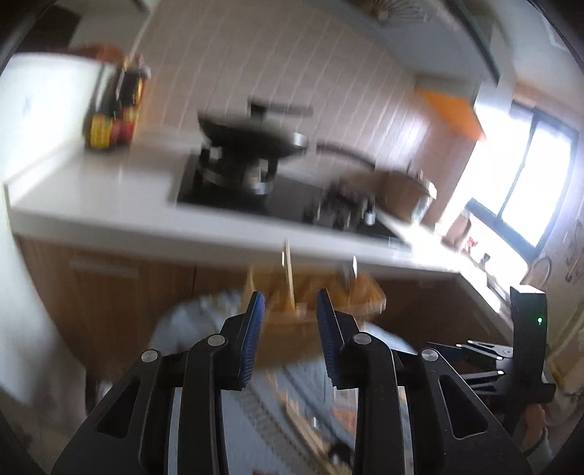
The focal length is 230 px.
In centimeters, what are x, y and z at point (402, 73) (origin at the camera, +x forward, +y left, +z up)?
(79.1, -55.6, 85.2)

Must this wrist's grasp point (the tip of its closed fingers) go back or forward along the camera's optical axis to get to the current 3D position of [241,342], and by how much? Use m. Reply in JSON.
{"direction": "back", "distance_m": 0.052}

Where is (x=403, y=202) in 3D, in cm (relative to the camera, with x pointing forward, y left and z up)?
(100.4, -54.8, 19.8)

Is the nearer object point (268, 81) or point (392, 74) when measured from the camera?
point (268, 81)

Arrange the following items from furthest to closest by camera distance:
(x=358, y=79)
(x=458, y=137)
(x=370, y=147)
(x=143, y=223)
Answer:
(x=458, y=137), (x=370, y=147), (x=358, y=79), (x=143, y=223)

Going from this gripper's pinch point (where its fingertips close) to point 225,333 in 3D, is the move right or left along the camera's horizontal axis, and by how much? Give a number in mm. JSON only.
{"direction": "left", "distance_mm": 27}

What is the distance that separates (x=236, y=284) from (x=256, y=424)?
0.846 feet

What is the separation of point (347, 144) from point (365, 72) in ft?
1.226

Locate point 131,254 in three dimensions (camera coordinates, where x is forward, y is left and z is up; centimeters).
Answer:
(28.4, 24.9, -1.9)

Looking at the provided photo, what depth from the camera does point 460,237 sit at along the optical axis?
3.654 ft

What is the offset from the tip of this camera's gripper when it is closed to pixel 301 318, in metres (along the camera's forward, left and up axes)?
(0.091, -0.010, -0.043)

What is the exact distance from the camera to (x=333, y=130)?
89.8 cm

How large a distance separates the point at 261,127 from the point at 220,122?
0.296ft

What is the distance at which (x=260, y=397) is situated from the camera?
0.255 m

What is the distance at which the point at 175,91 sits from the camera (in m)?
0.587

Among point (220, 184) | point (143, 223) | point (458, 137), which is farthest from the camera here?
point (458, 137)

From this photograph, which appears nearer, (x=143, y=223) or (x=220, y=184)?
(x=143, y=223)

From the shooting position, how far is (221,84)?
636mm

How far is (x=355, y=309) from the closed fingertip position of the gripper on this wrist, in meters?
0.162

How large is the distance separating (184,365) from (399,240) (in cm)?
78.3

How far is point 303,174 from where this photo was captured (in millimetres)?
951

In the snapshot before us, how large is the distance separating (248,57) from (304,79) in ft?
0.797

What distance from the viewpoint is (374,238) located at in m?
0.634

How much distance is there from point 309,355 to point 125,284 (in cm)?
34.0

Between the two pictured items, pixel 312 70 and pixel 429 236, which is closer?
pixel 312 70

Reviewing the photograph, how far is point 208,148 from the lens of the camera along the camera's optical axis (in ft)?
1.783

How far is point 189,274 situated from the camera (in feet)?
1.192
